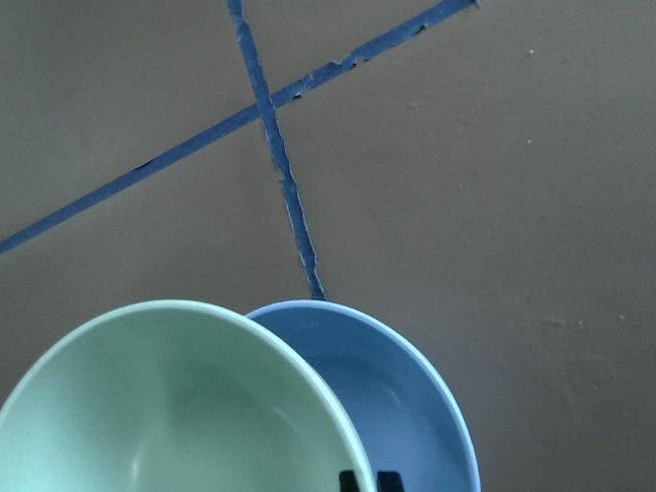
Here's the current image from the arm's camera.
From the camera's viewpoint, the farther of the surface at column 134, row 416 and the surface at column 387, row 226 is the surface at column 387, row 226.
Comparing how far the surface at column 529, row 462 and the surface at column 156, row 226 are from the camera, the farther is the surface at column 156, row 226.
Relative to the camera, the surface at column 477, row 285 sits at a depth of 22.6 cm.
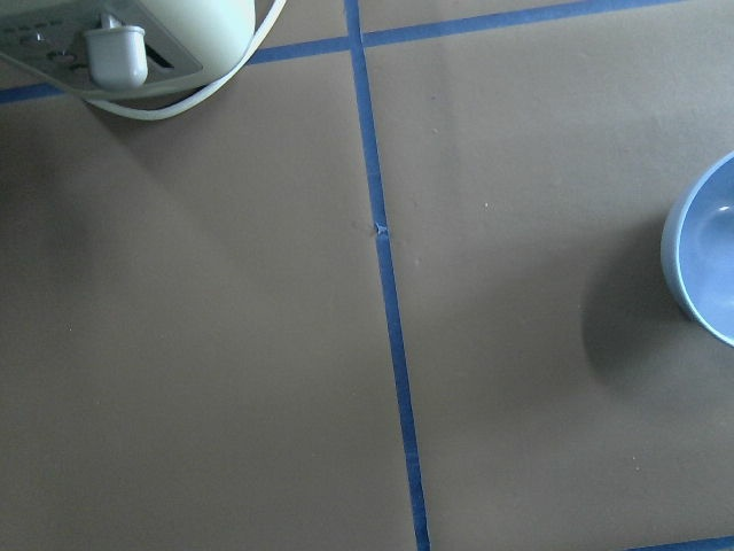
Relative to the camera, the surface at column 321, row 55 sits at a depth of 38.4 cm.
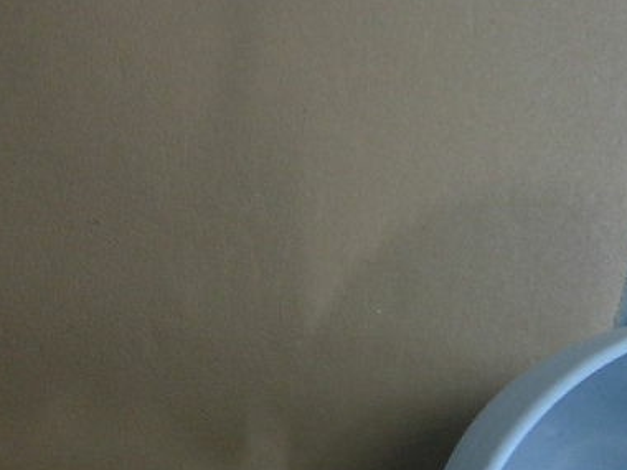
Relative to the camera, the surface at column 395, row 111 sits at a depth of 24.1 cm.
